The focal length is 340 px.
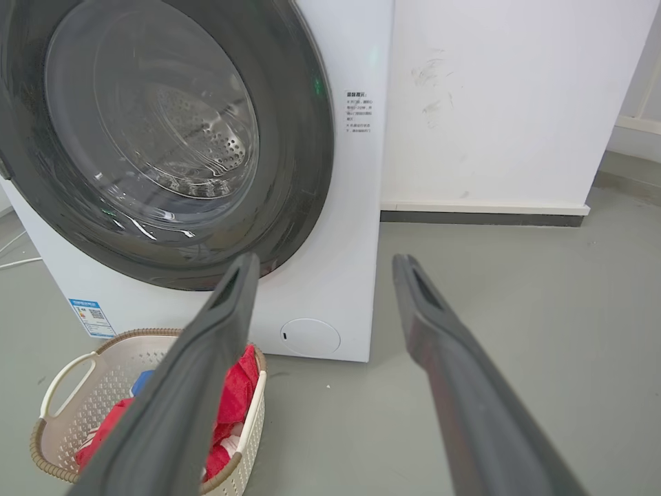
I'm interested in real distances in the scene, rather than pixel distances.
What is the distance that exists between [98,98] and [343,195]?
376 millimetres

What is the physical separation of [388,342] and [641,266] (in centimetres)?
78.1

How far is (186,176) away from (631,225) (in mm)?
1363

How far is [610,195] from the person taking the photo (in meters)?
1.292

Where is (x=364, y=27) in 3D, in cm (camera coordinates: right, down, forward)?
(3.5, -23.2, 35.4)

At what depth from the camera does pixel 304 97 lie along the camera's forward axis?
1.185 ft

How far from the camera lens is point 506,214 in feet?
3.654

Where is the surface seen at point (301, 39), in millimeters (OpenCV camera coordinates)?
(-29, -205, 330)

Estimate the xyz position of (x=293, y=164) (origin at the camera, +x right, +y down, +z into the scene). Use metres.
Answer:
(-0.045, -0.101, 0.411)

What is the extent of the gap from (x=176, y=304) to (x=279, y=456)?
0.325 metres

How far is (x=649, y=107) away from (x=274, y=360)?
153.4cm

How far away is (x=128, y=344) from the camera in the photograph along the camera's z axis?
1.920ft

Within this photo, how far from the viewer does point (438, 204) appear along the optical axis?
111.5 cm

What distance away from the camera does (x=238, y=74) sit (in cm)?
41.0

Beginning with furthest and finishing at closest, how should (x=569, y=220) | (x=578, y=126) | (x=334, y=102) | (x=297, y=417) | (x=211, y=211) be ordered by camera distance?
1. (x=569, y=220)
2. (x=578, y=126)
3. (x=297, y=417)
4. (x=211, y=211)
5. (x=334, y=102)

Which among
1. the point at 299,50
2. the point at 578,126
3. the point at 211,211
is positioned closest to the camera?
the point at 299,50

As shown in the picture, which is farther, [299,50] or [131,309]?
[131,309]

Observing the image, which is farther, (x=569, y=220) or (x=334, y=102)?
(x=569, y=220)

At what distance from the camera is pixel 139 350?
0.597 meters

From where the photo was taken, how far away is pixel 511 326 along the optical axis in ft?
2.592

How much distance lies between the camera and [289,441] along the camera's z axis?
584 millimetres

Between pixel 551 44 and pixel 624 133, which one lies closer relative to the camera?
pixel 551 44

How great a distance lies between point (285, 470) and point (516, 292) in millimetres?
690
